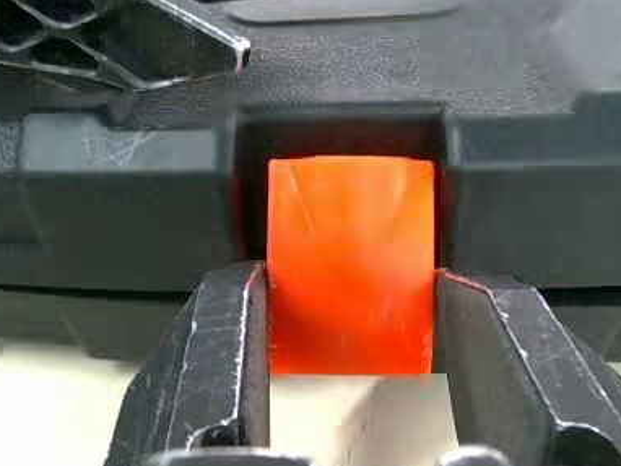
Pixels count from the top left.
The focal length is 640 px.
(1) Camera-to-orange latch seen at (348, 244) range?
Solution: roughly 10.6 cm
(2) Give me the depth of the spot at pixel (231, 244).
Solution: roughly 11.6 cm
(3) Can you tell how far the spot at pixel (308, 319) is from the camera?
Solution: roughly 10.8 cm
